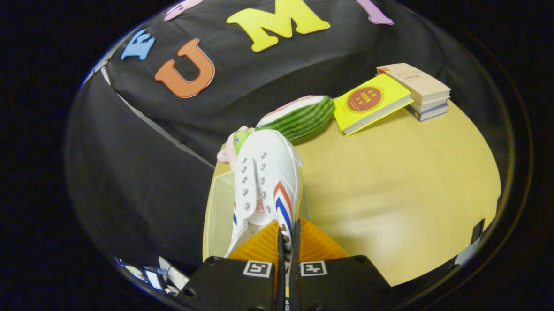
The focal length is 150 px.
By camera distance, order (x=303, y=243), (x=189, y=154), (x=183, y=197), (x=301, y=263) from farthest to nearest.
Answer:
1. (x=189, y=154)
2. (x=183, y=197)
3. (x=303, y=243)
4. (x=301, y=263)

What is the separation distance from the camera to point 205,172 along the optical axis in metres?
0.96

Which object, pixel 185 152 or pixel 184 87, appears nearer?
pixel 184 87

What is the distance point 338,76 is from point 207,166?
101.7 centimetres

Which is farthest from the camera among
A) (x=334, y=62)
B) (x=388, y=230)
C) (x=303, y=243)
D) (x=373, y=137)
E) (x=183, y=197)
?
(x=183, y=197)

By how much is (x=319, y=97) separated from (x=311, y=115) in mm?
99

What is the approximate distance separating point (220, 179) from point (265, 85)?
496 mm

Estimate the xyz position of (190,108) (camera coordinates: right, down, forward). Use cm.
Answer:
(-45.8, -28.1, 66.1)

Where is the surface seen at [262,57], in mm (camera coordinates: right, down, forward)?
(-72, -467, 498)

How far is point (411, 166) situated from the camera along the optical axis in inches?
11.07

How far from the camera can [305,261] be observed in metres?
0.07

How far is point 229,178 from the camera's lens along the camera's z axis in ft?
1.21

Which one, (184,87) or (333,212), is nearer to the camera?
(333,212)

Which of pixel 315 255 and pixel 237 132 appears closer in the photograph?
pixel 315 255

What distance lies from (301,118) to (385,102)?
0.28 m

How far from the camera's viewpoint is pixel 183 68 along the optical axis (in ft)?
1.57

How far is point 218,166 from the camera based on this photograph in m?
0.68

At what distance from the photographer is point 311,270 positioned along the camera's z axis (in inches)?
2.10

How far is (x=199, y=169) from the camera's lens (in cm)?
93.0

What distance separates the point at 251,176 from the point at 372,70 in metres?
0.79

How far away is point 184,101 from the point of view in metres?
0.62

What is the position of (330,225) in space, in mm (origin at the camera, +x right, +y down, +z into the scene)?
(123, 193, 306)

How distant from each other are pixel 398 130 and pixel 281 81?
519 millimetres
